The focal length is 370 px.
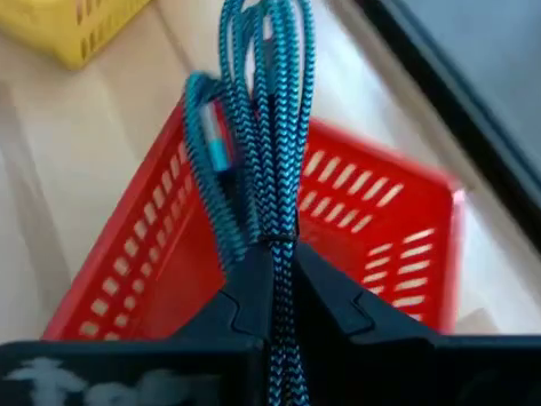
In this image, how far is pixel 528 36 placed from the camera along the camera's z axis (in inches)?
60.35

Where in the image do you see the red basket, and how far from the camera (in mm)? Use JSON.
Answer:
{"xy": [370, 244], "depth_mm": 183}

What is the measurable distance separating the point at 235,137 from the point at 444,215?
0.085 meters

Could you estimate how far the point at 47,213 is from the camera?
0.160 metres

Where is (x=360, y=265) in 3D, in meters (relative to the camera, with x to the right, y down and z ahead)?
(0.043, 0.030, 0.181)

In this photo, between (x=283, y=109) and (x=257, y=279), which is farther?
(x=283, y=109)

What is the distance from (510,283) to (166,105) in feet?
0.680

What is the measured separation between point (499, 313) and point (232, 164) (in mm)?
164

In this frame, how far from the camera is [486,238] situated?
0.212 m

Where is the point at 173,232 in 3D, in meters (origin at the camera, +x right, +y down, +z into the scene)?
(-0.043, 0.013, 0.162)

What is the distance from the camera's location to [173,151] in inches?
5.38

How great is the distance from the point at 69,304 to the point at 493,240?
21.2cm

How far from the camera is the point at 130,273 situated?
0.136m

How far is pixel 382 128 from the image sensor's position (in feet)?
0.743

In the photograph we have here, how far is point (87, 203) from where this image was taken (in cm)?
16.6

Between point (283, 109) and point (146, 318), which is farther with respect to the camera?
point (146, 318)

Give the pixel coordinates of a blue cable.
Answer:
[256, 122]

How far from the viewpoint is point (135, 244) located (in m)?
0.135

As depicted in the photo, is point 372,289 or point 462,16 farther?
point 462,16
